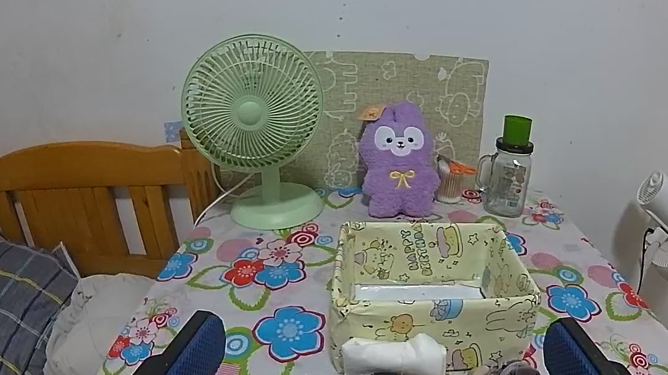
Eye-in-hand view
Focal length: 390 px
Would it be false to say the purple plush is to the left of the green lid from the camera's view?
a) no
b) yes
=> a
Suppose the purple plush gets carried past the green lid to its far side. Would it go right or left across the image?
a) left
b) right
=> b
